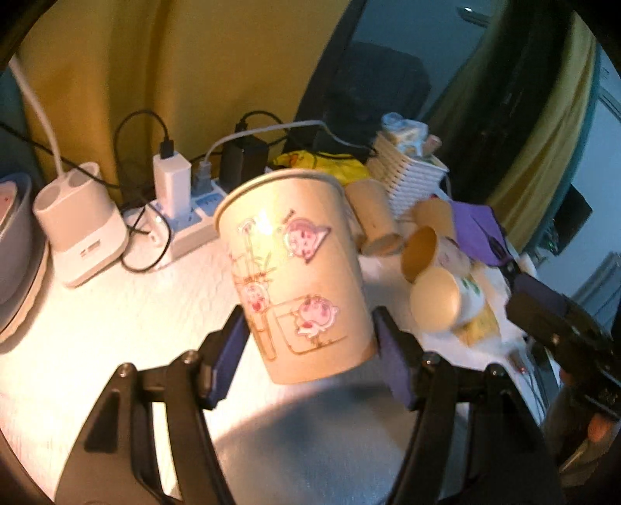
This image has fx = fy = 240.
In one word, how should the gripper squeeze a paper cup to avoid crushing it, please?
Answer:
Gently
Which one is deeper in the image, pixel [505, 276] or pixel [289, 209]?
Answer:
Pixel [505, 276].
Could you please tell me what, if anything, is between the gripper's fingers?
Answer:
A paper cup with pink cartoon prints
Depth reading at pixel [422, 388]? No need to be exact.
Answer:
7 cm.
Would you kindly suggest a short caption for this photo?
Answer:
Robot gripper at a cluttered white table
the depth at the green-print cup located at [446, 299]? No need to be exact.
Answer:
23 cm.
